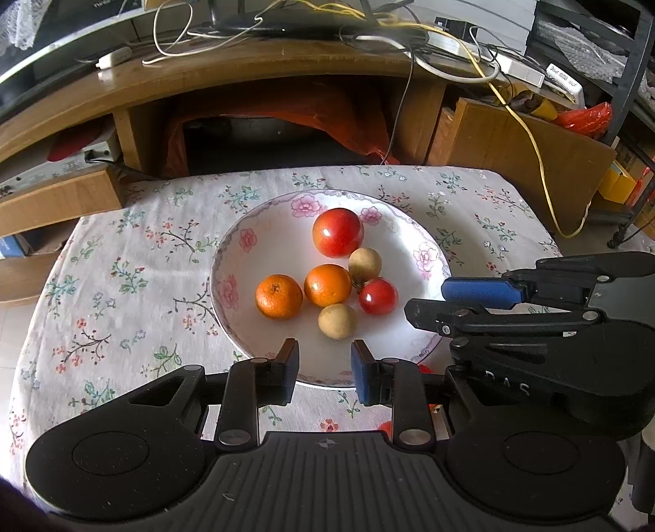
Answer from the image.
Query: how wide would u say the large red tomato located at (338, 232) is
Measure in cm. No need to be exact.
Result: approximately 4 centimeters
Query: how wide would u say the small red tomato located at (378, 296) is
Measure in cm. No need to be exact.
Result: approximately 3 centimeters
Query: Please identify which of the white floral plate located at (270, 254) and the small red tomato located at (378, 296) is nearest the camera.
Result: the small red tomato
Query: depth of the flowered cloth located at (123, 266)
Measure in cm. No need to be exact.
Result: approximately 25 centimeters
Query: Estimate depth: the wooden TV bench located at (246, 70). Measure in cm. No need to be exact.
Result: approximately 25 centimeters
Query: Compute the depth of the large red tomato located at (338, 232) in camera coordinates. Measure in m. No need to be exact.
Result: approximately 0.24 meters
